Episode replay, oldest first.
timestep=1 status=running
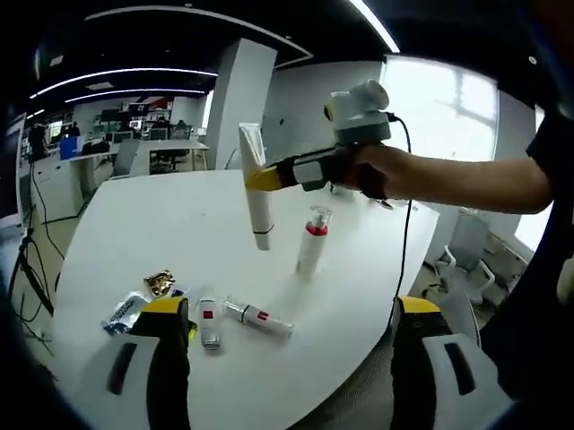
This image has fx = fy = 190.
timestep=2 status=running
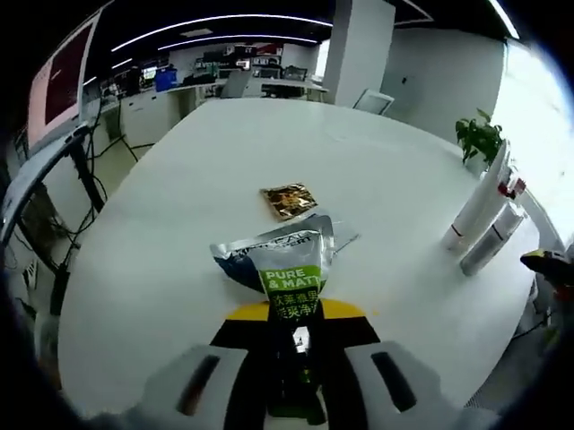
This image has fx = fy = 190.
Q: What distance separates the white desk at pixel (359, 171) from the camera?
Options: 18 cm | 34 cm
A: 34 cm
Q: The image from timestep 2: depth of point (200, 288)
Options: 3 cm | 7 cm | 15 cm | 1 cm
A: 15 cm
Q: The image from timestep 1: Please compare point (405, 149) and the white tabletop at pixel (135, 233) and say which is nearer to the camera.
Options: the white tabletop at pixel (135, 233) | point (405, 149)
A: the white tabletop at pixel (135, 233)
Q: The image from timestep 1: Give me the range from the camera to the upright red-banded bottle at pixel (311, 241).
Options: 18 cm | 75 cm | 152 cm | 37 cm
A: 37 cm
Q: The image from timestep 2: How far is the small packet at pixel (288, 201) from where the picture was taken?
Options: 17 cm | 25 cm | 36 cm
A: 25 cm
